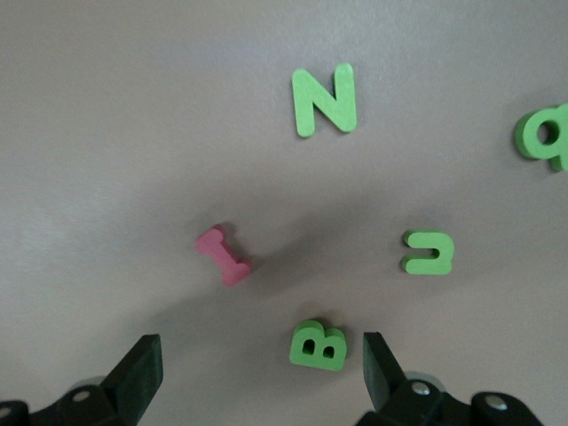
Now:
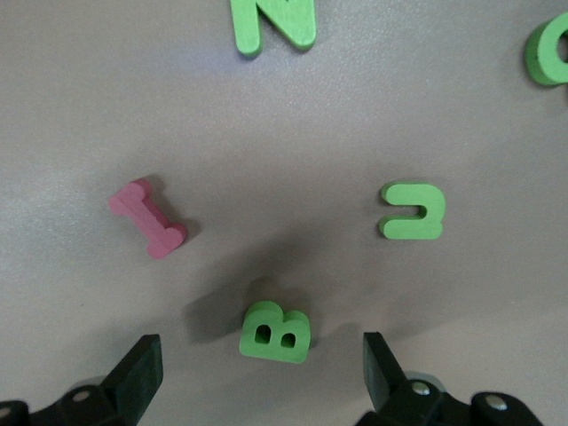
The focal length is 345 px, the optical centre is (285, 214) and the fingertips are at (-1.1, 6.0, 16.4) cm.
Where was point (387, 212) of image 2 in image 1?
[408, 252]
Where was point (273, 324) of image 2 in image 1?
[317, 338]
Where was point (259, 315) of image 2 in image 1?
[306, 331]
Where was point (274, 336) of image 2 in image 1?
[317, 349]
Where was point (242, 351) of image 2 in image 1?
[292, 360]
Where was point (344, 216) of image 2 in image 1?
[374, 255]
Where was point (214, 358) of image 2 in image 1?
[269, 365]
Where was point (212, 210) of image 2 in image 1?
[272, 249]
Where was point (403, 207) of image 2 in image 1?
[421, 249]
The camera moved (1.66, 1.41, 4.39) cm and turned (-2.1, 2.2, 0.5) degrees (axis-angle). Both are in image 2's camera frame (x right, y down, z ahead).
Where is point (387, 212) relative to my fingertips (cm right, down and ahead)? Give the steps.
Match in image 1: (408, 252)
Lens distortion: small
With the camera's turn undone = (408, 252) rotated by (2.1, -2.2, -0.5) degrees = (393, 238)
Shift in y = 238 − 212 = 26 px
Pixels from centre = 238 − 214 = 24 px
Depth = (focal length × move down − pixels from centre × move ahead) ÷ shift = (345 × 1.41 − 24 × 4.39) ÷ 26 = (486.45 − 105.36) ÷ 26 = 381.09 ÷ 26 = 14.7 cm
Right of the camera = (x − centre x) × depth ÷ focal length = (387 − 285) × 14.7 ÷ 345 = 4.3 cm
Down from the camera = (y − centre y) × depth ÷ focal length = (212 − 214) × 14.7 ÷ 345 = -0.1 cm
Offset = (right, down, depth) − fingertips = (4.3, -0.1, 14.7) − (-1.1, 6.0, 16.4) = (5.4, -6.1, -1.7) cm
Between the fingers? no
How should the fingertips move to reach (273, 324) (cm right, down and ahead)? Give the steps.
Match in image 1: (317, 338)
Lens distortion: small
With the camera's turn undone = (317, 338) rotated by (2.1, -2.2, -0.5) degrees = (304, 323)
Shift in x = 304 − 273 = 31 px
Pixels from centre = 304 − 285 = 19 px
Depth = (focal length × move right − pixels from centre × move ahead) ÷ shift = (345 × 1.66 − 19 × 4.39) ÷ 31 = (572.7 − 83.41) ÷ 31 = 489.29 ÷ 31 = 15.8 cm
Right of the camera = (x − centre x) × depth ÷ focal length = (273 − 285) × 15.8 ÷ 345 = -0.5 cm
Down from the camera = (y − centre y) × depth ÷ focal length = (324 − 214) × 15.8 ÷ 345 = 5.0 cm
Offset = (right, down, depth) − fingertips = (-0.5, 5.0, 15.8) − (-1.1, 6.0, 16.4) = (0.6, -1.0, -0.6) cm
Between the fingers? yes
